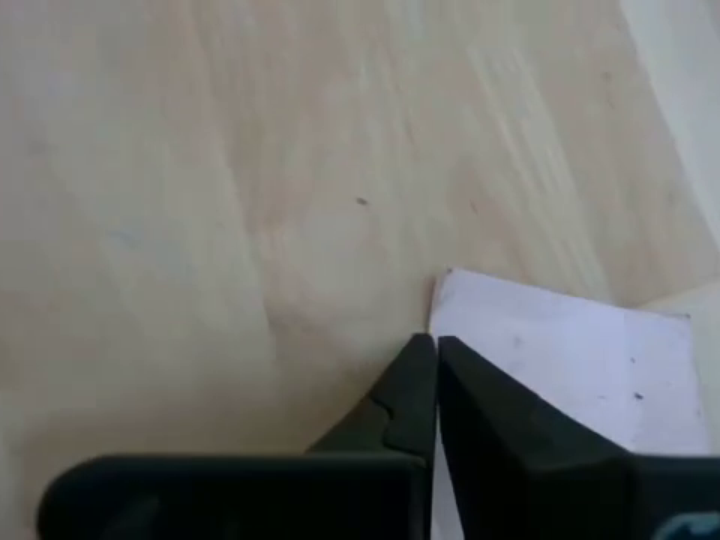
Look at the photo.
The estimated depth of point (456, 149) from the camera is 0.122 m.
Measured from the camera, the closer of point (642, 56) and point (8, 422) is point (8, 422).
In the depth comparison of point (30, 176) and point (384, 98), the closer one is point (30, 176).
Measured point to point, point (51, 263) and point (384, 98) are 0.078 m apart.
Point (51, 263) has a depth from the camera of 0.088 m.
